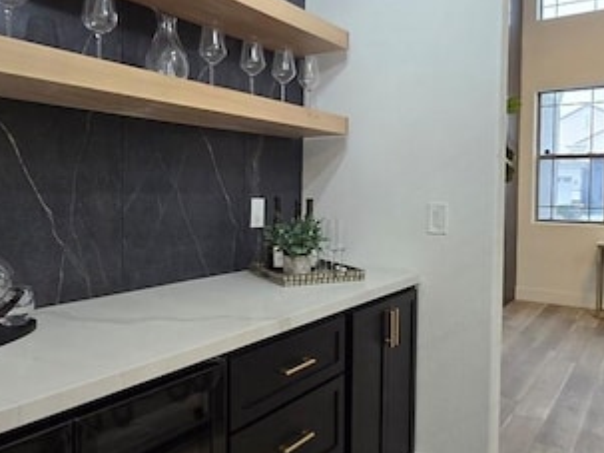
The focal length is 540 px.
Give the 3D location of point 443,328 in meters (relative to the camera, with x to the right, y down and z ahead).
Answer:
(0.60, 0.43, 2.29)

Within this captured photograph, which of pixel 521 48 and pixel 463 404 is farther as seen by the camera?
pixel 521 48

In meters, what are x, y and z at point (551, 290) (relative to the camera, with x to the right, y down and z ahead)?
(2.87, 0.73, 6.17)

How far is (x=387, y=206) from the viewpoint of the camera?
2428 millimetres

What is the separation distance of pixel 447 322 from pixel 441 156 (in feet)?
2.30

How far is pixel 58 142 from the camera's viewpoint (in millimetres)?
1662

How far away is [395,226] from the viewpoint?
2413mm

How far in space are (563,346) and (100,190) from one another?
4122 millimetres

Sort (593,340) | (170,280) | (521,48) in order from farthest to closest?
(521,48) → (593,340) → (170,280)

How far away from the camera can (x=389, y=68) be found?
2.38 m

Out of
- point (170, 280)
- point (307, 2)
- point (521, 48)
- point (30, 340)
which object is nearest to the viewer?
point (30, 340)

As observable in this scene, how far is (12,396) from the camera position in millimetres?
968

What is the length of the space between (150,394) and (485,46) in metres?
1.80

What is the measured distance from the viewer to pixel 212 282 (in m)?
2.11

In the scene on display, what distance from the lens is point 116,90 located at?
56.7 inches

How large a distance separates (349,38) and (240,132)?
2.30 feet

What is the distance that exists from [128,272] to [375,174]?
3.85 ft

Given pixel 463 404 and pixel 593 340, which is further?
pixel 593 340

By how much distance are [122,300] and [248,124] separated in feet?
2.71

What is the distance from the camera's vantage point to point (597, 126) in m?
5.96

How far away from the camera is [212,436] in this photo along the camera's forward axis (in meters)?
1.35

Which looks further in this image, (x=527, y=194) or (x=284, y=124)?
(x=527, y=194)

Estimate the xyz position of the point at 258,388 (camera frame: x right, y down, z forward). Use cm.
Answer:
(-12, 44, 150)
